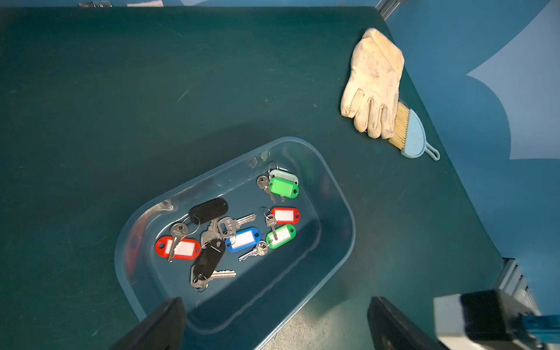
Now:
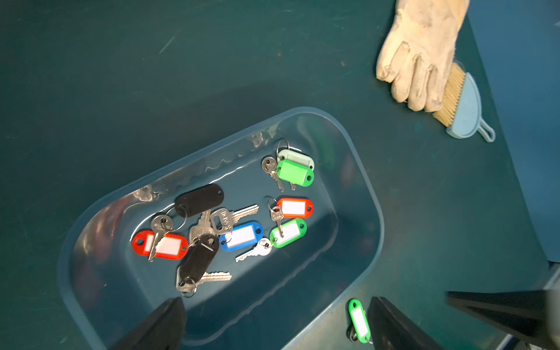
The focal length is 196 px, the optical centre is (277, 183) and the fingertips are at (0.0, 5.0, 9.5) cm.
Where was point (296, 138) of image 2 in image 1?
[282, 161]
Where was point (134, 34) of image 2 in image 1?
[158, 88]
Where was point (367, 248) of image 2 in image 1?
[343, 245]
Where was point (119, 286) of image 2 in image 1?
[147, 280]
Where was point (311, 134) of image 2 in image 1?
[294, 157]
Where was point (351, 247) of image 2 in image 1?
[331, 246]
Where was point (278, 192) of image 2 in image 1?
[271, 203]
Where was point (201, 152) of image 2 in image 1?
[209, 172]
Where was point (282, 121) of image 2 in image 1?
[271, 147]
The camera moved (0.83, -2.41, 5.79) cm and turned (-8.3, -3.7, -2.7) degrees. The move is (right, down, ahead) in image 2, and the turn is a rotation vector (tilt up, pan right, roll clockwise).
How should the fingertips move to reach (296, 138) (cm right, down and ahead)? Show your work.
Same point in image 1: (282, 161)
Lens distortion: small
With the camera's turn undone = (282, 161) rotated by (8.3, 3.7, 2.7) degrees = (297, 132)
Shift in y = 132 − 138 = -6 px, too small to triangulate
Depth ≈ 23.4 cm
Right of the camera ≈ 2.3 cm
Down from the camera ≈ -5.0 cm
Offset = (right, down, depth) − fingertips = (2.3, -5.0, 23.4) − (0.0, 5.0, 9.5) = (2.3, -10.0, 13.9) cm
If I closed now, would that point be between the fingertips? no
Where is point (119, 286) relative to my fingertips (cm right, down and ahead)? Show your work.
Same point in image 1: (147, 280)
Lens distortion: small
With the camera's turn undone = (147, 280) rotated by (8.3, 3.7, 2.7) degrees = (168, 239)
Shift in x = 168 − 119 = 49 px
Pixels from centre = 168 − 277 = -109 px
Depth = (focal length × move right − pixels from centre × move ahead) / shift = (196 × 0.83 − (-109) × 5.79) / 49 = (162.68 − (-631.11)) / 49 = 793.79 / 49 = 16.2 cm
Right of the camera ≈ -13.1 cm
Down from the camera ≈ 7.9 cm
Offset = (right, down, depth) − fingertips = (-13.1, 7.9, 16.2) − (0.0, 5.0, 9.5) = (-13.1, 2.9, 6.7) cm
If I closed now, would that point be between the fingertips? no
